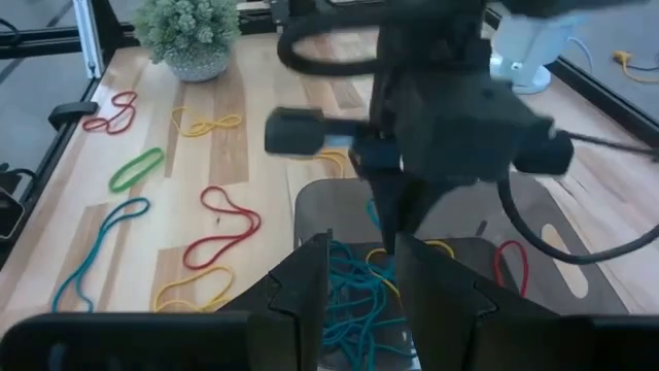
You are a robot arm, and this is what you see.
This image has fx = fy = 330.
Tell me the distance between the surface at (615, 32) and the surface at (488, 168). (in inches) -> 136.6 inches.
Which one is more distant from the lens: the surface at (239, 189) or the surface at (463, 167)? -> The surface at (239, 189).
Of the two, the surface at (396, 319) and the surface at (430, 81), which one is farther back? -> The surface at (396, 319).
Estimate depth: the surface at (615, 32). (in inches) -> 102.0 inches.
What's the z-distance of the surface at (479, 142) from the camera (inches)? -> 5.7 inches.
